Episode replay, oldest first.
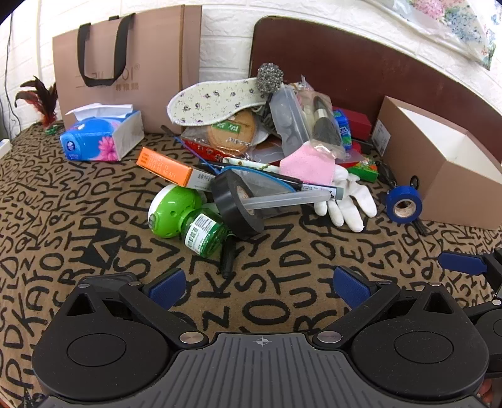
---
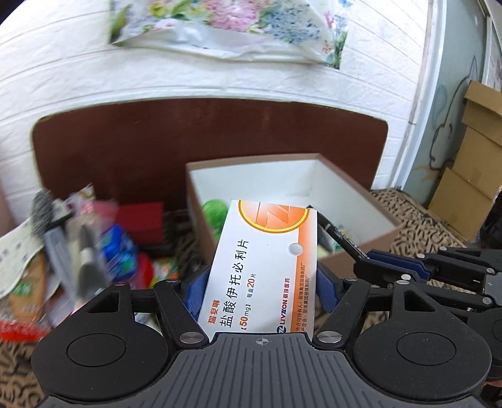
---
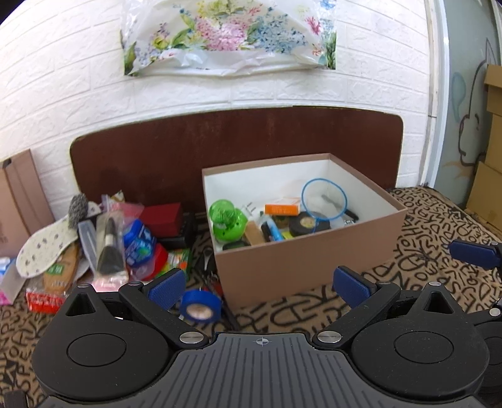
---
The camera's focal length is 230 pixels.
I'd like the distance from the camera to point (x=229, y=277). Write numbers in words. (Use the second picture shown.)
thirteen centimetres
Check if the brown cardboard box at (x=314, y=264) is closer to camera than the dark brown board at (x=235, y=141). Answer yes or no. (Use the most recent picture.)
yes
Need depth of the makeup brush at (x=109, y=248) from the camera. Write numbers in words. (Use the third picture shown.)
thirty centimetres
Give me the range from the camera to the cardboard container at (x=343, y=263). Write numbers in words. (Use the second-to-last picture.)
thirty centimetres
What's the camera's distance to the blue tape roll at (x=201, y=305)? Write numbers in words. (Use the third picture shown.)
twenty-eight centimetres
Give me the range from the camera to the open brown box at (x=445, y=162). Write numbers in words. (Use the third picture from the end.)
twenty-four centimetres
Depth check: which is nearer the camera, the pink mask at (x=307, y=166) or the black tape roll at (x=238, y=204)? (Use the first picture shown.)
the black tape roll
